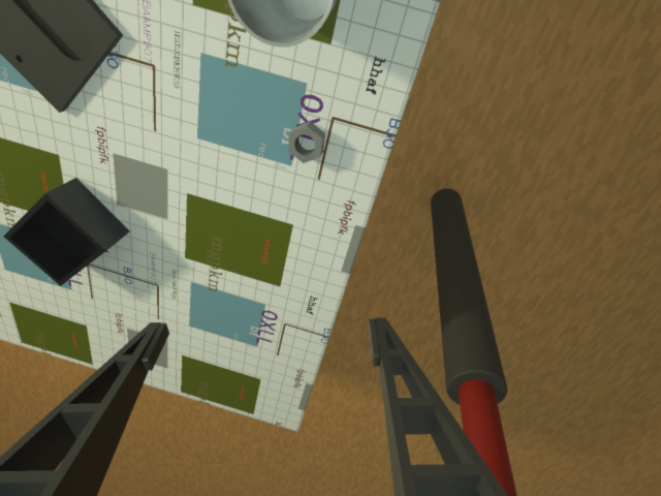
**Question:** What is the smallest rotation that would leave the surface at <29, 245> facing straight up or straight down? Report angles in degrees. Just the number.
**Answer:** 89

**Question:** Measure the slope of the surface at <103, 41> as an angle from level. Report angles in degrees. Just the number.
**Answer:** 1

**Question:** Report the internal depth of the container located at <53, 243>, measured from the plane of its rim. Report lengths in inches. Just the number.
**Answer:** 1.9

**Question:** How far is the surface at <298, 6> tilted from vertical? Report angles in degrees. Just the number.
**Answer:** 90

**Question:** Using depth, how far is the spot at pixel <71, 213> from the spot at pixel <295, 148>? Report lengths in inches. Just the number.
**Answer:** 12.6

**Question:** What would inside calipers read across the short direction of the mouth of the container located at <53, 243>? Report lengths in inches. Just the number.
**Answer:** 3.4

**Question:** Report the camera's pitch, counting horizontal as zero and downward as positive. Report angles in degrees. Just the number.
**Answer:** 57

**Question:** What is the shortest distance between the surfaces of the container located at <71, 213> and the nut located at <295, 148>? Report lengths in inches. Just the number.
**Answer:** 11.6

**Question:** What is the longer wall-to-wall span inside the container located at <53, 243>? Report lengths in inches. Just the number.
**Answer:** 4.4

